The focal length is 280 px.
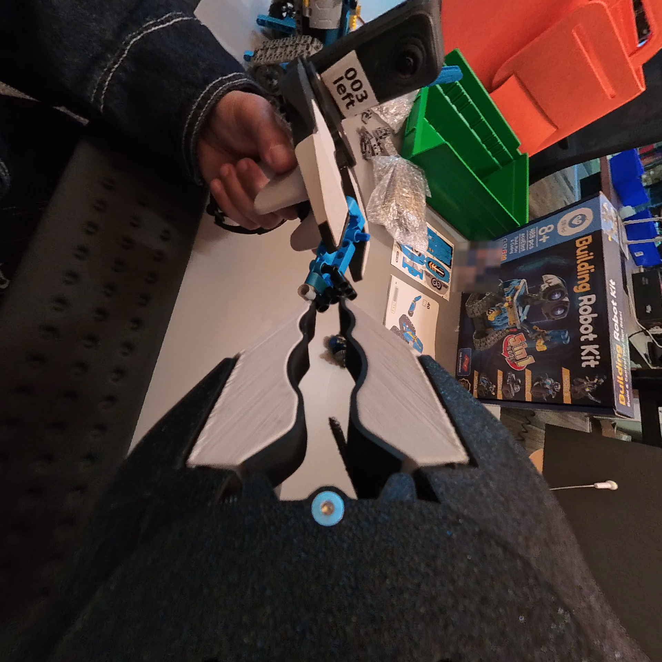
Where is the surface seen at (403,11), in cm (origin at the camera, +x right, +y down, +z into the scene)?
(4.5, -19.7, 17.1)

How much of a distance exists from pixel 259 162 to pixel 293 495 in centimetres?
33.6

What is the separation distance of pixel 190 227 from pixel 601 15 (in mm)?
655

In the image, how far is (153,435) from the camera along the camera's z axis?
2.72 inches

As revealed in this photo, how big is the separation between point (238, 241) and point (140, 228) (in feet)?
0.321

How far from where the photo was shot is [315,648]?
0.122 feet

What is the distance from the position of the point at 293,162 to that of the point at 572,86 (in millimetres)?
661

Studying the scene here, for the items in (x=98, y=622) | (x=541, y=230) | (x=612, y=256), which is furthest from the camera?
(x=541, y=230)

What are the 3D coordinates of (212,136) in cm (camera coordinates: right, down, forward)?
(-9.3, -15.3, 21.8)

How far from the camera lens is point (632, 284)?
5.191ft

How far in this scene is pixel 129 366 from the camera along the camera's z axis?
22.9cm

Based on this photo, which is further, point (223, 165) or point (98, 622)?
point (223, 165)

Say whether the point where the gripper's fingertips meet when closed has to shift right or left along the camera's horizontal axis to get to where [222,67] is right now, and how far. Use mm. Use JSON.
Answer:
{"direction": "left", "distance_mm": 81}

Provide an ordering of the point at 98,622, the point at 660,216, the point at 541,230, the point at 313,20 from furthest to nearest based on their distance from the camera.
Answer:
the point at 660,216 → the point at 541,230 → the point at 313,20 → the point at 98,622

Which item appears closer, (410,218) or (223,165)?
(223,165)

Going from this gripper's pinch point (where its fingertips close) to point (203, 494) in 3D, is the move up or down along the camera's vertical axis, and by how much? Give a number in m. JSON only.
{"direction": "down", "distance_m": 0.049}

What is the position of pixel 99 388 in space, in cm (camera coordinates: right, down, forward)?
(-17.9, 4.4, 21.5)

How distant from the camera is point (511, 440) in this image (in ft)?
0.222

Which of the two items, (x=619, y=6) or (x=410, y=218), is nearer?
(x=410, y=218)

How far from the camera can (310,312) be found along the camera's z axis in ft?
0.406

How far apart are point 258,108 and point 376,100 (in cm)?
9.5

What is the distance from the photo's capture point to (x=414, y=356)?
9.4 centimetres

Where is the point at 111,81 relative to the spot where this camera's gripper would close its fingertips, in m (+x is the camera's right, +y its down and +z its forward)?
(-0.157, -0.164, 0.047)

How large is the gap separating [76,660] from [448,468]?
6.6cm

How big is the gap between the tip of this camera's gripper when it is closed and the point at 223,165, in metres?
0.153

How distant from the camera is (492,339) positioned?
49.0 centimetres

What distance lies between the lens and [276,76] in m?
0.330
